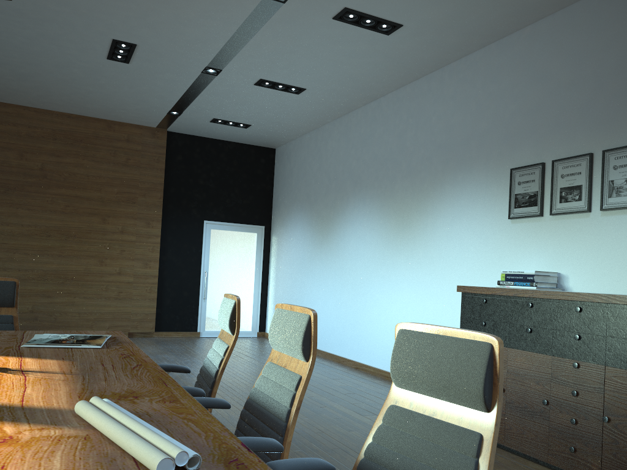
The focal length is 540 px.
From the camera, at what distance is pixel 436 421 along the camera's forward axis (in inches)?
60.5

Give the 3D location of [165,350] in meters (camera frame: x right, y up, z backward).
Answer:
(-2.25, -1.37, -8.22)

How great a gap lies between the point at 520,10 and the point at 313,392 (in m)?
4.20

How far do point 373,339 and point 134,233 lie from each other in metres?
4.75

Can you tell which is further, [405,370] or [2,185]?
[2,185]

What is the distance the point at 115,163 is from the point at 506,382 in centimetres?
753

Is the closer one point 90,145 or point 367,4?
point 367,4

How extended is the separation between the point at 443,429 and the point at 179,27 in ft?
17.2

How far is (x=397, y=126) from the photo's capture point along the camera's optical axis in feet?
22.9

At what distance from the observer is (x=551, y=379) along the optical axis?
378cm

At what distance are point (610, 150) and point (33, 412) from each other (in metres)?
4.32

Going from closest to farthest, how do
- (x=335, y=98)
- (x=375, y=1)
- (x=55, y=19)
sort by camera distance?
1. (x=375, y=1)
2. (x=55, y=19)
3. (x=335, y=98)

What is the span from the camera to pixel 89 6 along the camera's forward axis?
17.1 feet

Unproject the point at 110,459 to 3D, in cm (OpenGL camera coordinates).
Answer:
(-47, -47, -126)

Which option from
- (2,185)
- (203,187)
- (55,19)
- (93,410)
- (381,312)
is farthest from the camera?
(203,187)

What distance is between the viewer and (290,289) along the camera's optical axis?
9.66m

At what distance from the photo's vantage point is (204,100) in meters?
7.88

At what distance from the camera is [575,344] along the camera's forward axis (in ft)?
11.9

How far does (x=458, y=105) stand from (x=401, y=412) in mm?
4971

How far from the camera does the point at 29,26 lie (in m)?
5.71

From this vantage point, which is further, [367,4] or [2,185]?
[2,185]

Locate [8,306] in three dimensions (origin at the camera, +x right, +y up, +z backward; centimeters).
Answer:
(-214, -33, -381)

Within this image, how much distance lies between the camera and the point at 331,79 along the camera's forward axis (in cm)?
678
